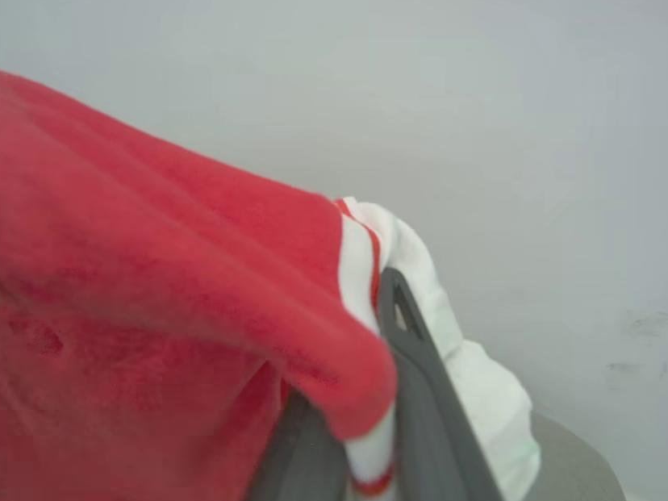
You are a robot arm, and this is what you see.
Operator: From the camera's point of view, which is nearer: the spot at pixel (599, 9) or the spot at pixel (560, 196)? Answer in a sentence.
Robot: The spot at pixel (599, 9) is in front.
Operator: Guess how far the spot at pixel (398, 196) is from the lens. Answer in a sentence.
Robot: I'd estimate 61.4 centimeters.
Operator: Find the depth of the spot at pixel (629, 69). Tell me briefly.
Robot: 42.6 centimeters from the camera.
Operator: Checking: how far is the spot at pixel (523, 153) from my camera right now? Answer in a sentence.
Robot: The camera is 51.3 centimeters from the spot at pixel (523, 153).
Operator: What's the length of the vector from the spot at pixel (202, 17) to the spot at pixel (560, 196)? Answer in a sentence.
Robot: It comes to 58.6 centimeters.
